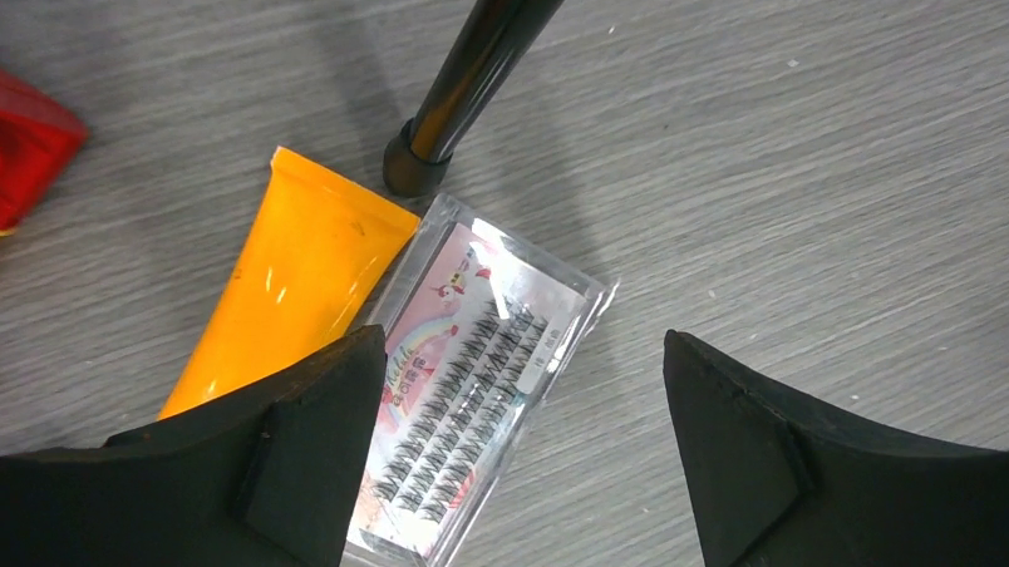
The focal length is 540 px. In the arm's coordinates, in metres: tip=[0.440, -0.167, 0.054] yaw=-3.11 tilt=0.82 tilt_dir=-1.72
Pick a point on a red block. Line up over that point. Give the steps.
Red block: pixel (42, 131)
Where the gripper would land: (504, 319)
Error right in the picture ≈ -0.119 m
Error up in the picture ≈ 0.055 m
Picture right, in the arm's axes = (cos(yaw), sin(yaw)) = (cos(-3.11), sin(-3.11)) = (-1.000, -0.032)
Picture up, in the arm's axes = (-sin(yaw), cos(yaw)) = (0.032, -1.000)
Move = error right × picture right + error up × picture up = -0.119 × (-1.000, -0.032) + 0.055 × (0.032, -1.000) = (0.121, -0.051) m
Goal = tip + move = (0.440, -0.167) + (0.121, -0.051) = (0.561, -0.218) m
Length of the move = √(0.121² + (-0.051)²) = 0.131 m
Lined up before the move (within 0.02 m)? 0.131 ≥ 0.02, so no
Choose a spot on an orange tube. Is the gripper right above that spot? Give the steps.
Orange tube: pixel (330, 235)
Where the gripper would land: (504, 319)
Error right in the picture ≈ -0.054 m
Error up in the picture ≈ 0.029 m
Picture right, in the arm's axes = (cos(yaw), sin(yaw)) = (cos(-3.11), sin(-3.11)) = (-1.000, -0.032)
Picture up, in the arm's axes = (-sin(yaw), cos(yaw)) = (0.032, -1.000)
Move = error right × picture right + error up × picture up = -0.054 × (-1.000, -0.032) + 0.029 × (0.032, -1.000) = (0.055, -0.027) m
Goal = tip + move = (0.440, -0.167) + (0.055, -0.027) = (0.495, -0.194) m
Length of the move = √(0.055² + (-0.027)²) = 0.061 m
Lined up (within 0.02 m)? 0.061 ≥ 0.02, so no
